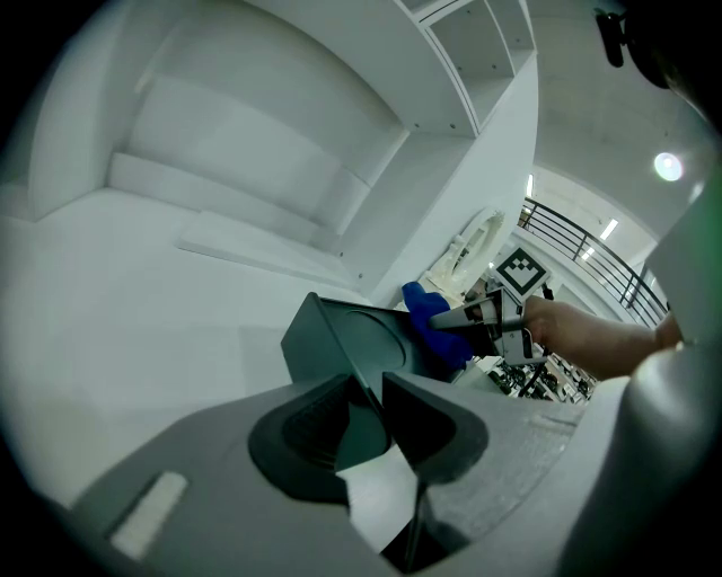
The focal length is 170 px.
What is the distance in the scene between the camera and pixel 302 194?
1.412ft

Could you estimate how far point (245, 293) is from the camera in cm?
21.0

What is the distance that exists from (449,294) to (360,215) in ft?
2.883

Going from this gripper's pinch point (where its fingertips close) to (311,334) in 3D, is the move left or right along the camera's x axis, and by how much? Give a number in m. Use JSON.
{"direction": "left", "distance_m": 0.052}

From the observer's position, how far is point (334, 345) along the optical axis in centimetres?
12.3

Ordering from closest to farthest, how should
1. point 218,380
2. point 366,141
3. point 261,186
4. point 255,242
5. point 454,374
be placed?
point 218,380, point 454,374, point 255,242, point 261,186, point 366,141

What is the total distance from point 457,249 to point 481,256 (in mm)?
525

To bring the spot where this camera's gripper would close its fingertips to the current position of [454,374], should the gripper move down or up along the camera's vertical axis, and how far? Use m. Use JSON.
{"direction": "down", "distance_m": 0.070}

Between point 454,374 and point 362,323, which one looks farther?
point 454,374

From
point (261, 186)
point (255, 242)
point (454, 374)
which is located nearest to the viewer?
point (454, 374)

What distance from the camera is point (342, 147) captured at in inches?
15.57

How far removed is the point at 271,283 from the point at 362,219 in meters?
0.364

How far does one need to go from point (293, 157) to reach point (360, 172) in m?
0.207

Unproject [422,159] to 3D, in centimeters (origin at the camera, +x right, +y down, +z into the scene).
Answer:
(16.6, -36.5, 38.5)

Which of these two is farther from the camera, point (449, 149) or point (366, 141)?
point (366, 141)

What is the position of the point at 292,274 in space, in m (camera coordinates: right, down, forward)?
(-0.137, -0.034, 0.321)

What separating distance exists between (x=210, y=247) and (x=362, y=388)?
30.4 cm

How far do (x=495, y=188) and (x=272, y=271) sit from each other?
1.334 meters

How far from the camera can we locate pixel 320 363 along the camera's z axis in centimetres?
13.8

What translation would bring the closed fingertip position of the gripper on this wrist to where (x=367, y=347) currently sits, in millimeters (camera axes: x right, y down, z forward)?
(-3, 1, 49)

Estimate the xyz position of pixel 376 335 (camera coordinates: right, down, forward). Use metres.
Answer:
(0.016, 0.050, 0.188)

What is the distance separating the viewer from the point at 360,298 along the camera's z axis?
0.432 m

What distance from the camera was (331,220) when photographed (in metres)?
0.520

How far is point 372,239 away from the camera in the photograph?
46.9cm

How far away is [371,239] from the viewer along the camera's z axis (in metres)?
0.472

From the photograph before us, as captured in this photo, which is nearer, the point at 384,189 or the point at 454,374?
the point at 454,374

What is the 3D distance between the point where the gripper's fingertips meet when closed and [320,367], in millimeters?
53
